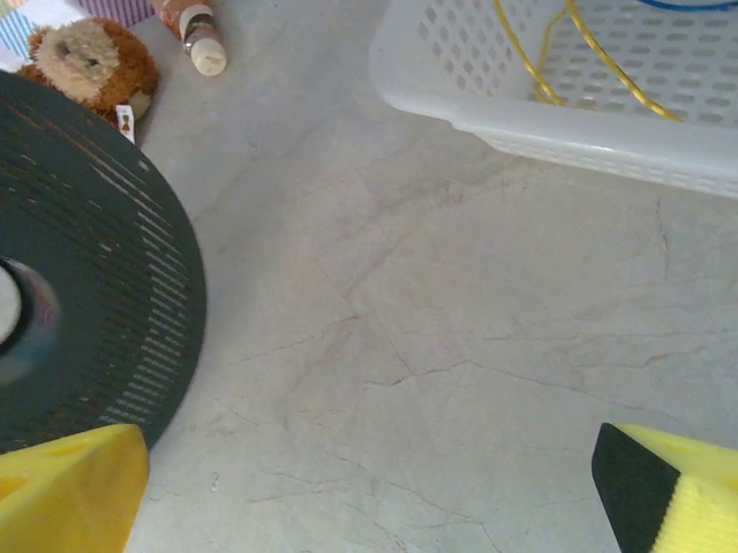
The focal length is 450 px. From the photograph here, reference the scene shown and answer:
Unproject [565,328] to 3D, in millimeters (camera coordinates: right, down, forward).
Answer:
(111, 28, 248)

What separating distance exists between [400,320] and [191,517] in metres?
0.210

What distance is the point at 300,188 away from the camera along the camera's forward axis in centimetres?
36.9

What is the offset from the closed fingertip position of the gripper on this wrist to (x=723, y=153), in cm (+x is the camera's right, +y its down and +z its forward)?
(11.4, -7.5, 5.1)

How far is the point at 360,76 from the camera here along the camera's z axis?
375 mm

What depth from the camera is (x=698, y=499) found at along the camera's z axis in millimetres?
66

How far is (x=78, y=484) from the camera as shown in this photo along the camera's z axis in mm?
74

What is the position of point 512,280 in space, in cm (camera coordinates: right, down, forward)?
(8.8, 0.1, 26.9)

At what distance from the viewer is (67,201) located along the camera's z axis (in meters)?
0.202

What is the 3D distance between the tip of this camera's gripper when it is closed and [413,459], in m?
0.188

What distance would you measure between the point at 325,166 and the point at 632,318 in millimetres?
241

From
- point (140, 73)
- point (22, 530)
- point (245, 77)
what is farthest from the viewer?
point (140, 73)

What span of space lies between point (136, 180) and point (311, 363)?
0.533 feet

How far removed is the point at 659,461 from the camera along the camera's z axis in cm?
7.4

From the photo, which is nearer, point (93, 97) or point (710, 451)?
point (710, 451)

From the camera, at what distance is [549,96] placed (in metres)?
0.285

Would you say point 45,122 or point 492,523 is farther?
point 492,523

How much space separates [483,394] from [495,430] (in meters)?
0.020

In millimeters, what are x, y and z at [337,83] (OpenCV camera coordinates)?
(-22, -166, 385)

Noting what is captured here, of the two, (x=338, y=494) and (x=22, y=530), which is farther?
(x=338, y=494)

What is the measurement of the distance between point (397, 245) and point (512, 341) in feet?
0.330

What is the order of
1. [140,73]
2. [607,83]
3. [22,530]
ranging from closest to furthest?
1. [22,530]
2. [607,83]
3. [140,73]

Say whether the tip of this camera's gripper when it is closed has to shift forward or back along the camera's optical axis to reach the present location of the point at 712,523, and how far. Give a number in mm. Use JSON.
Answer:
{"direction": "back", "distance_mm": 29}

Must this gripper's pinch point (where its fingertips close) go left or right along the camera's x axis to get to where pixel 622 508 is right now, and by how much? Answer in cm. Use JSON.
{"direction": "right", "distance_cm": 4.7}

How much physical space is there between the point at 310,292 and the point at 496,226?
0.139m

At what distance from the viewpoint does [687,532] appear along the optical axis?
2.68 inches

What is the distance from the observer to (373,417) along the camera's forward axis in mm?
284
